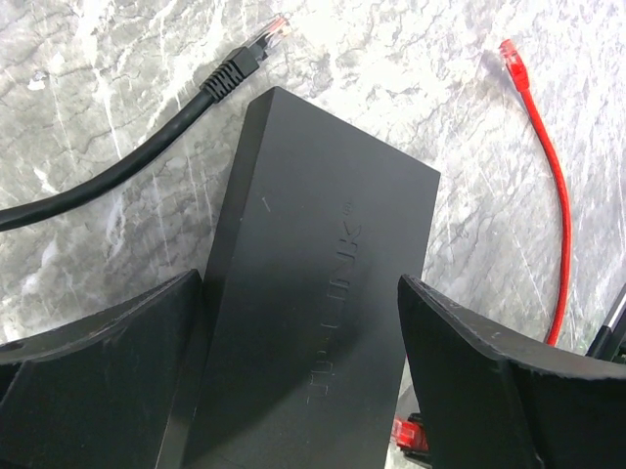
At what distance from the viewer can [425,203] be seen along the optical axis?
0.18m

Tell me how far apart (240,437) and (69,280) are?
0.266 feet

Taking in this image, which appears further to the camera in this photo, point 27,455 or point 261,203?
point 261,203

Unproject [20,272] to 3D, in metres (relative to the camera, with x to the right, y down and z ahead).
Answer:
(-0.095, 0.011, 0.123)

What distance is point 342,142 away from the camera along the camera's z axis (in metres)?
0.16

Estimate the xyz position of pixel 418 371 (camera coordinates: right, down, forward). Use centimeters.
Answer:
(3.3, 4.2, 11.9)

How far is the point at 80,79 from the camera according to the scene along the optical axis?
131mm

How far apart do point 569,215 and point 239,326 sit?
31.1cm

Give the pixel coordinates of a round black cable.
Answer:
[107, 176]

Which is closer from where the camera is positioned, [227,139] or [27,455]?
[27,455]

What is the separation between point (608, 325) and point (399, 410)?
289 millimetres

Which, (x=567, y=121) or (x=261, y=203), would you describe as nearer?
(x=261, y=203)

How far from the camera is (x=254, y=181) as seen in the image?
0.14 m

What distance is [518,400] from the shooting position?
6.1 centimetres

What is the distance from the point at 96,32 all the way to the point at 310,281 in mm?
118

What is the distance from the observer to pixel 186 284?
0.14 meters

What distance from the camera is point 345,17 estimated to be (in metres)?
0.19

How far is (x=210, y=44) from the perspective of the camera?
0.510ft
